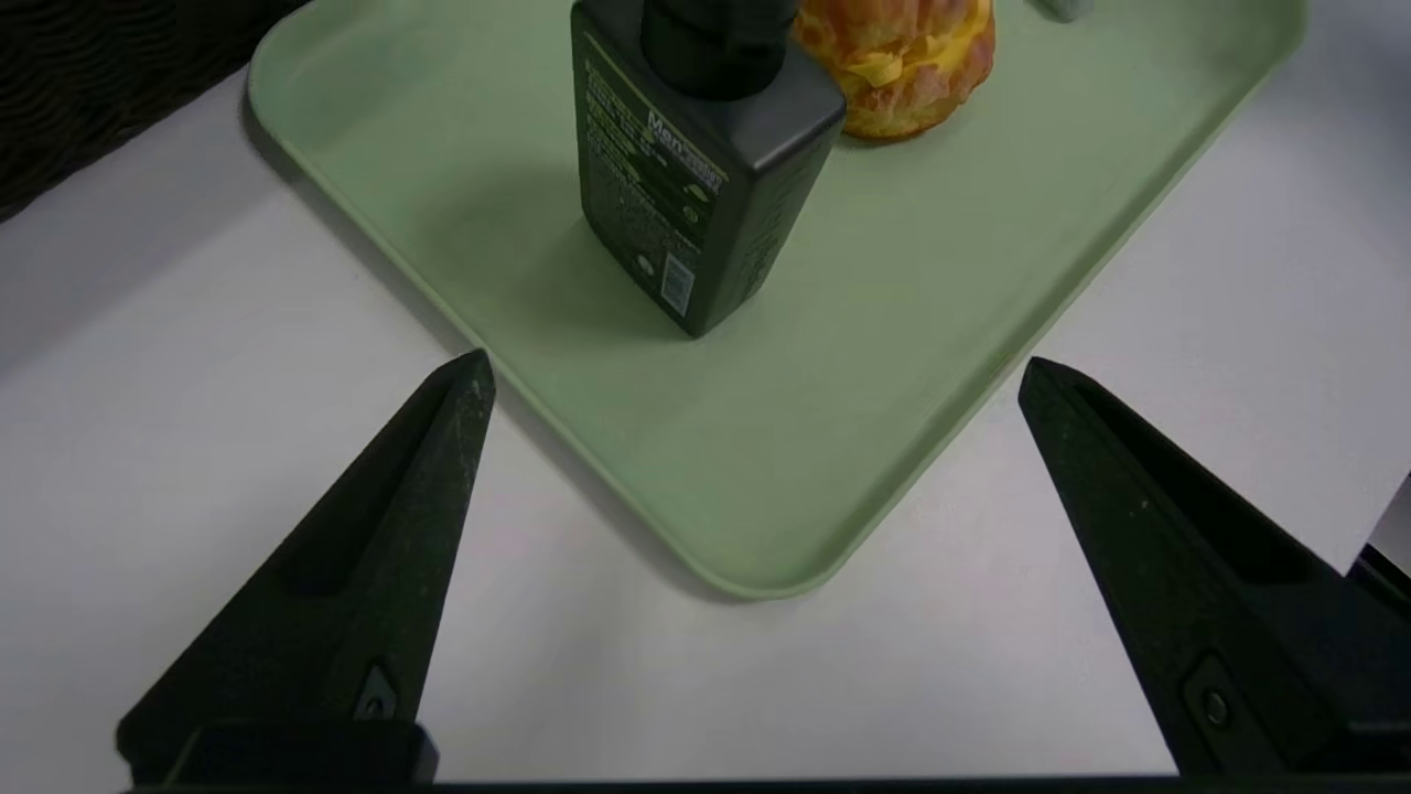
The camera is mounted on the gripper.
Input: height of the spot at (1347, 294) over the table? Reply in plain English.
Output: It's 0.0 cm up.
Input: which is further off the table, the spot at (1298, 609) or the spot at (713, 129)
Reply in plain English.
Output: The spot at (1298, 609) is higher.
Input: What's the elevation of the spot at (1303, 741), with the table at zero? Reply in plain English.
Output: It's 16.9 cm up.
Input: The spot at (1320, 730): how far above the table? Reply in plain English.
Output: Its height is 17.2 cm.
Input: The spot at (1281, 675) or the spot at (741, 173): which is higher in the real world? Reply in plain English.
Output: It's the spot at (1281, 675).
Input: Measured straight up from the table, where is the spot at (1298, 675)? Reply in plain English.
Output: Its height is 17.1 cm.
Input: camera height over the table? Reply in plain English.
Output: It's 23.5 cm up.
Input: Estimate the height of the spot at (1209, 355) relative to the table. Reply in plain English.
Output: Its height is 0.0 cm.
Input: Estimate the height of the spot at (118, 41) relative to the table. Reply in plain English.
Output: It's 4.1 cm up.
